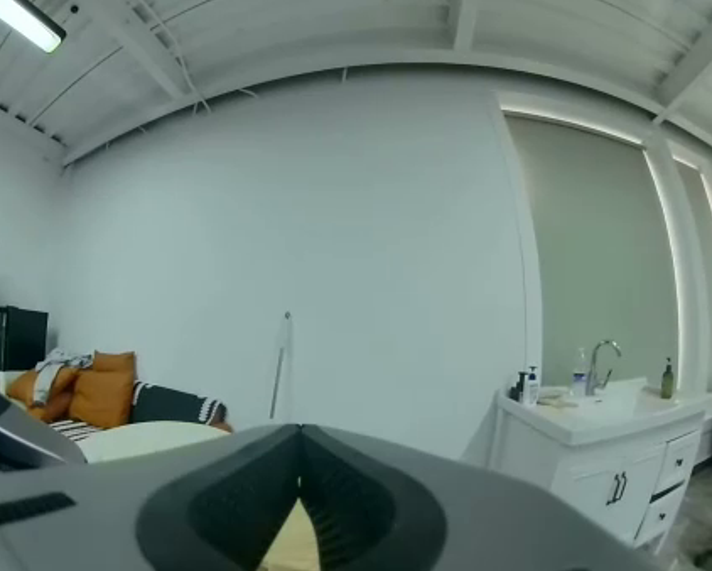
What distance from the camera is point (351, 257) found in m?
1.211

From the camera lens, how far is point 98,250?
4.514ft

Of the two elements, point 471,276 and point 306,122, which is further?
point 306,122

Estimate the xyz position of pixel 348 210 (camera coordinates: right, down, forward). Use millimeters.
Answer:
(-32, -373, 1254)

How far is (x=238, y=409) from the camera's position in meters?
1.114

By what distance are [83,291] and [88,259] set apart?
0.884 feet

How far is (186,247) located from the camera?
4.253 feet

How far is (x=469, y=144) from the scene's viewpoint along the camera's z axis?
4.191 feet

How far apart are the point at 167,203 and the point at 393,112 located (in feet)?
4.977

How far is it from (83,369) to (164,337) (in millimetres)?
681

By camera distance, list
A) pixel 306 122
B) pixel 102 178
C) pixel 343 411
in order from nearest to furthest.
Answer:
pixel 343 411 → pixel 306 122 → pixel 102 178

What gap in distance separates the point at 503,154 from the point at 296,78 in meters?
1.380

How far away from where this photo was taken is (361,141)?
132.2cm

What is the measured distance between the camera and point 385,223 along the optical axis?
48.36 inches

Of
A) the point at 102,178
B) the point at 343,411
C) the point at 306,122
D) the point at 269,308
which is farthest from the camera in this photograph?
the point at 102,178

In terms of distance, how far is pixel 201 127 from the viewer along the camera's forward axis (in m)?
1.465

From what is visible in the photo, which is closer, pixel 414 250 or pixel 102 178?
pixel 414 250

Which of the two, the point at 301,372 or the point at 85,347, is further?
the point at 85,347

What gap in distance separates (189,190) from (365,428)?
1708 mm

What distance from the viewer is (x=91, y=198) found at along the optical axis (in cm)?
149.1

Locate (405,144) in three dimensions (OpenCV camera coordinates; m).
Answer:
(0.282, -0.750, 1.301)

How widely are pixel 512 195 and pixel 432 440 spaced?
123.1 cm

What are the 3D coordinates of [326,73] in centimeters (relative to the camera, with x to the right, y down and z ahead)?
(-14.0, -141.7, 144.9)
